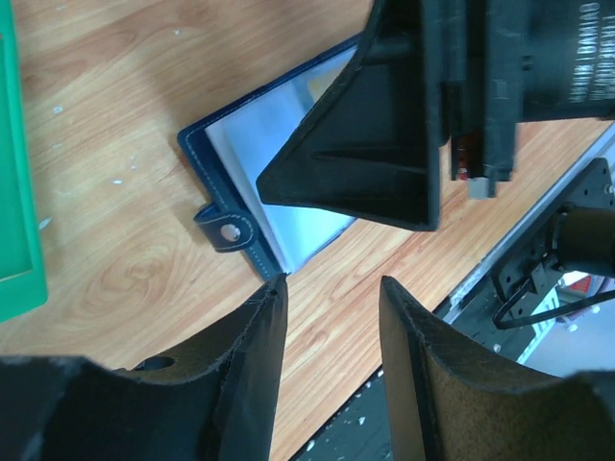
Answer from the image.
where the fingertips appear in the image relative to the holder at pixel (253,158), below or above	Below.
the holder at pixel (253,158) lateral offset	2 in left.
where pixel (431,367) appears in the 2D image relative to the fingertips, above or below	Below.
